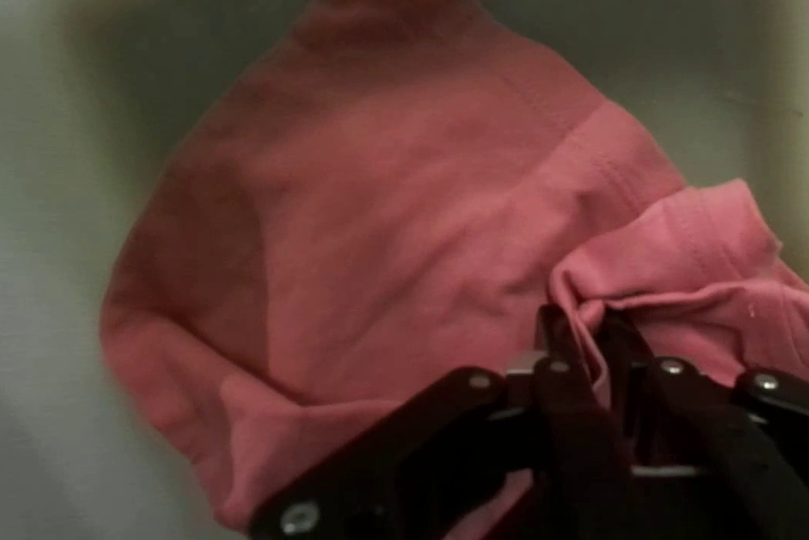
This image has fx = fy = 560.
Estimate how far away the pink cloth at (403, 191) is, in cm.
17.3
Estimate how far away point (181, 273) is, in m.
0.179
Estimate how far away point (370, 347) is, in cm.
17.5
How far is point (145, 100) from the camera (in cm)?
18.2
